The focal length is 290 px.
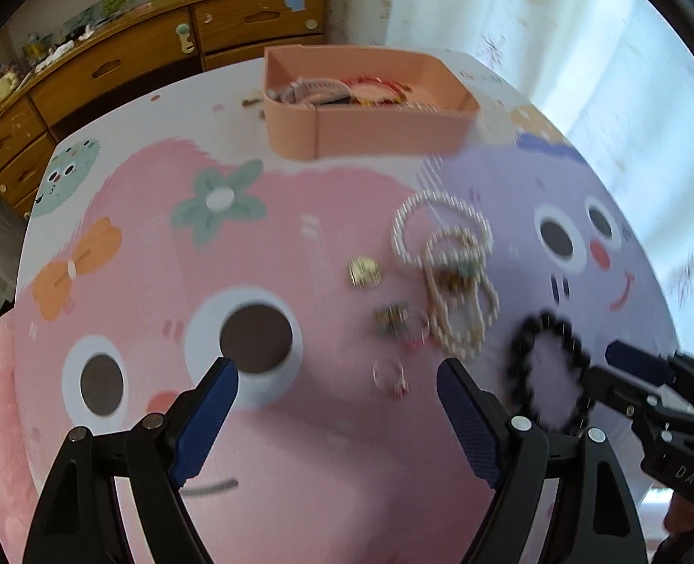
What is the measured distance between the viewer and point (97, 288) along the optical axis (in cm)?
15.3

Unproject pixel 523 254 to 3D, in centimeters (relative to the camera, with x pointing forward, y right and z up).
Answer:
(19.3, 13.4, 2.1)

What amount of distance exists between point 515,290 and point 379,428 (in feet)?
0.42

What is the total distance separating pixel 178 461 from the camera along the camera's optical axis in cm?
5.8

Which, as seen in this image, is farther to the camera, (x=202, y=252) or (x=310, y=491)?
(x=202, y=252)

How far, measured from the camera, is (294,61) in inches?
9.04

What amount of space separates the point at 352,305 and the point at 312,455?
8.5 centimetres

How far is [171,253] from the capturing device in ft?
0.56

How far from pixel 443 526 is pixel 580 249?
0.804ft

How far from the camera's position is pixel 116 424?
4.74 inches

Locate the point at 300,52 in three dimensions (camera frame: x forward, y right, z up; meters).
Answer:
(0.222, -0.042, 0.225)

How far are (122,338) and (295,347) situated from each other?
113 mm

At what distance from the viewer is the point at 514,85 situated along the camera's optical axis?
1.079 feet

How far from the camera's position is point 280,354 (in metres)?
0.15

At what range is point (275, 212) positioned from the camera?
187mm

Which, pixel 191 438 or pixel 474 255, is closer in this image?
pixel 191 438

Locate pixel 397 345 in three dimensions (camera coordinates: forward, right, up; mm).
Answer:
(159, 28, -35)

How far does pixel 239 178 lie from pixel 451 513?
260 millimetres

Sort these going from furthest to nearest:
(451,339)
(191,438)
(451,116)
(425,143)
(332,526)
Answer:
(425,143) > (451,116) > (451,339) > (332,526) > (191,438)

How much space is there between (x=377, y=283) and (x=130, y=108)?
0.36 metres

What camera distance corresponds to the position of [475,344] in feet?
0.53

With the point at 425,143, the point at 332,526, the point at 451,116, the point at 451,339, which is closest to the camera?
the point at 332,526

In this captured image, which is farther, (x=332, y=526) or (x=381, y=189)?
(x=381, y=189)
